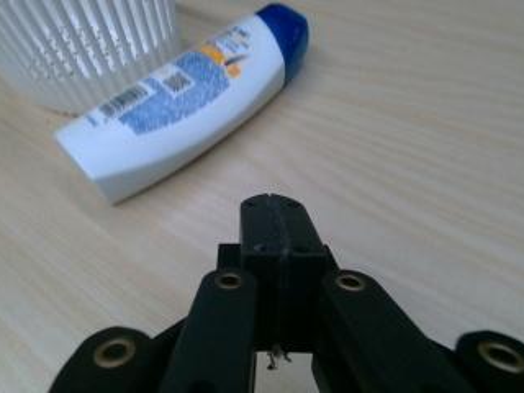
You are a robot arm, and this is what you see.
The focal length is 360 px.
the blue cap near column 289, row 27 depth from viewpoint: 22.3 cm.
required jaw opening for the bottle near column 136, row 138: 5.3 cm.
